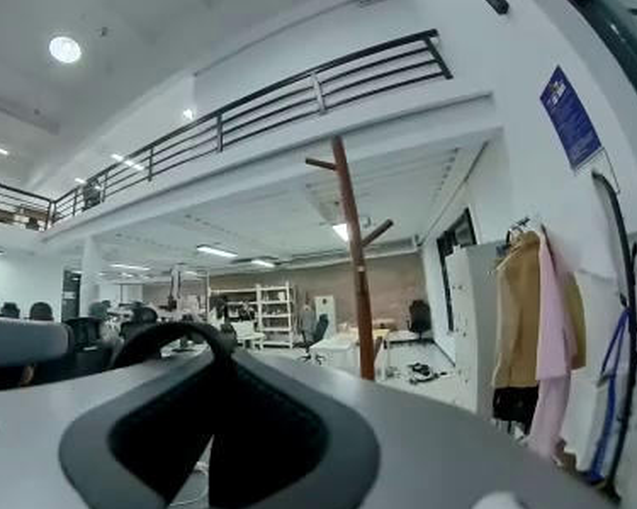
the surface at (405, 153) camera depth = 2.178 metres
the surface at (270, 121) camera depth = 2.675 metres
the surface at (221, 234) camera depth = 4.571 metres
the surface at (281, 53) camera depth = 2.841 metres
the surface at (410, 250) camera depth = 7.004 metres
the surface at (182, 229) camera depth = 4.092 metres
